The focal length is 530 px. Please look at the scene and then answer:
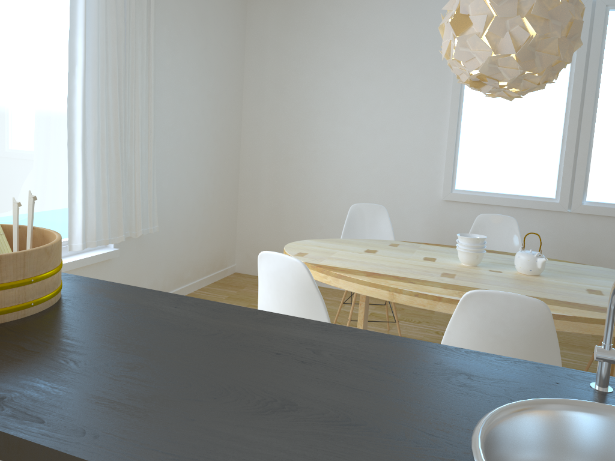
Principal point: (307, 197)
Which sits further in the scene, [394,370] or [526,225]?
[526,225]

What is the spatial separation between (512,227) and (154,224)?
2.45 meters

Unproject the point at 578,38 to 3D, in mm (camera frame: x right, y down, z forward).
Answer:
(1190, -695, 2332)

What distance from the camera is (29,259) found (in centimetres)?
108

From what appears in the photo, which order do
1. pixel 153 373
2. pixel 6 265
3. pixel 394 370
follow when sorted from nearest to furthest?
pixel 153 373, pixel 394 370, pixel 6 265

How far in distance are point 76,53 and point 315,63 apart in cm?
219

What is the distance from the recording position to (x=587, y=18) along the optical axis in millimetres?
3849

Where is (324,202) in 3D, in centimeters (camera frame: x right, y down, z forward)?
(15, 5, 474)

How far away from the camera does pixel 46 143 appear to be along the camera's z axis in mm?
3003

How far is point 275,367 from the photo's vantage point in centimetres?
92

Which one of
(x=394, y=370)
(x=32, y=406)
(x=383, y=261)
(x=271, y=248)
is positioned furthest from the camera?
(x=271, y=248)

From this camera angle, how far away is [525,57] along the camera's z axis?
227 centimetres

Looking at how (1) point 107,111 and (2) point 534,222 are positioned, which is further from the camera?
(2) point 534,222

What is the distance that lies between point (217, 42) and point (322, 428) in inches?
161

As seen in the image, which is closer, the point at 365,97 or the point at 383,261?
the point at 383,261

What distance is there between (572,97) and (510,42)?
6.60 feet

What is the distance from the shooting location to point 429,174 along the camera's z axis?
4395 mm

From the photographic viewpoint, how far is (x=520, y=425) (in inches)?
32.7

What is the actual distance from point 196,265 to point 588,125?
3237mm

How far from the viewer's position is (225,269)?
4928 mm

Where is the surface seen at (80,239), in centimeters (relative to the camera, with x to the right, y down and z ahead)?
(-130, 25, 306)

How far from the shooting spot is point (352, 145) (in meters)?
4.60

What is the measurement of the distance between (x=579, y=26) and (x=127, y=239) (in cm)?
291
